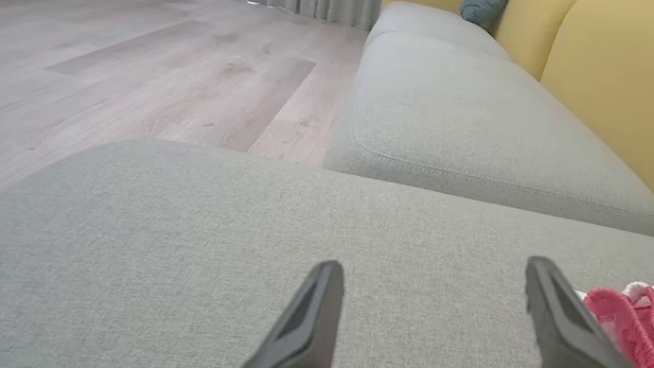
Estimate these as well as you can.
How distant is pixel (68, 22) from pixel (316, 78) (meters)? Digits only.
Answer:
1.054
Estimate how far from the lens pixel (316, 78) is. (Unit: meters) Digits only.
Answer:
2.231
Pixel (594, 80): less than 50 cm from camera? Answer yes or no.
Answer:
No
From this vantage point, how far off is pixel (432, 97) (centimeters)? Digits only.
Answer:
84.7
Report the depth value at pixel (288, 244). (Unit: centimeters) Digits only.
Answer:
35.1
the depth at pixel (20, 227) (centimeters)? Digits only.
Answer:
35.2
